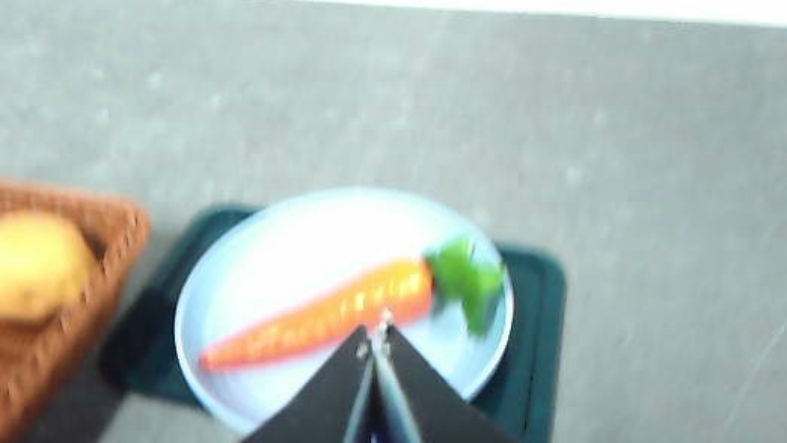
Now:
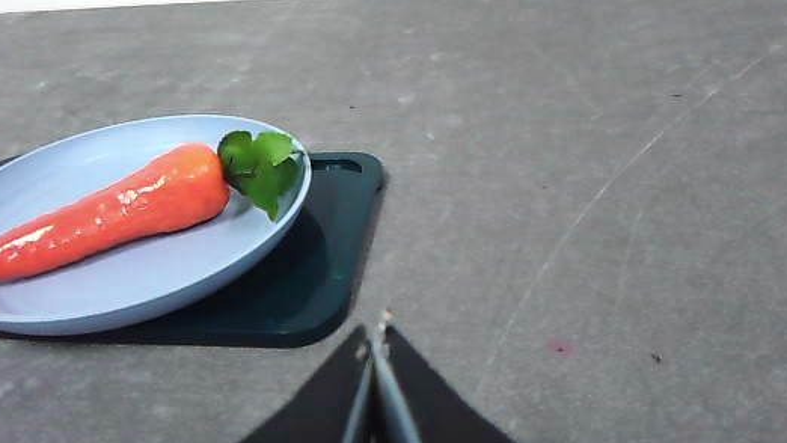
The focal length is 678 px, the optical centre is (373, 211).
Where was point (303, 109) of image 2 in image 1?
[474, 172]
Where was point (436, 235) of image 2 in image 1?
[622, 363]
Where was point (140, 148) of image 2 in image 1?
[338, 220]
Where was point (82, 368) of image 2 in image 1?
out of view
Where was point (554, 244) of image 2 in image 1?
[737, 393]
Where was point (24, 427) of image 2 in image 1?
out of view
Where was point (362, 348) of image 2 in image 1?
on the gripper
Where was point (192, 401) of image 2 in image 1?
out of view
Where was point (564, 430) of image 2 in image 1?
out of view
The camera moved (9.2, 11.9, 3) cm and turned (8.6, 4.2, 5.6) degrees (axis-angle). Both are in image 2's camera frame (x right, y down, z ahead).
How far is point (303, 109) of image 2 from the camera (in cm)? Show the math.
Same point in image 1: (474, 172)
Lens distortion: small
Without the rotation = (474, 172) rotated by (-8.6, -4.2, -5.6) degrees = (424, 267)
Shift in y = 267 - 109 = 158 px
Pixels from centre = 267 - 211 = 56 px
Depth = (focal length · move down - pixels from centre · move ahead) / shift = (678 · 11.9 - 56 · 3) / 158 = (8068.2 - 168) / 158 = 7900.2 / 158 = 50.0 cm
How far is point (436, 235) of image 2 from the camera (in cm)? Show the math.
Same point in image 1: (622, 363)
Lens distortion: small
Without the rotation = (622, 363) rotated by (-8.6, -4.2, -5.6) degrees = (595, 445)
Shift in y = 445 - 235 = 210 px
Pixels from centre = 445 - 211 = 234 px
Depth = (focal length · move down - pixels from centre · move ahead) / shift = (678 · 11.9 - 234 · 3) / 210 = (8068.2 - 702) / 210 = 7366.2 / 210 = 35.1 cm
